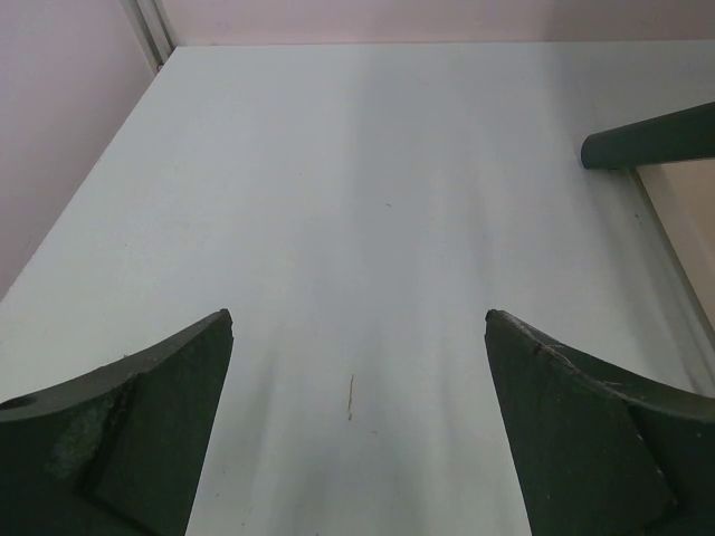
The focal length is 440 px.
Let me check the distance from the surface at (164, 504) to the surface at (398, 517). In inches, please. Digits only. 4.8
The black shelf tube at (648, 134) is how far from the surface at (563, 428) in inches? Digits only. 10.3
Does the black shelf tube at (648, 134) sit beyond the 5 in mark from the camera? yes
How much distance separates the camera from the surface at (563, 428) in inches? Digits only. 3.7
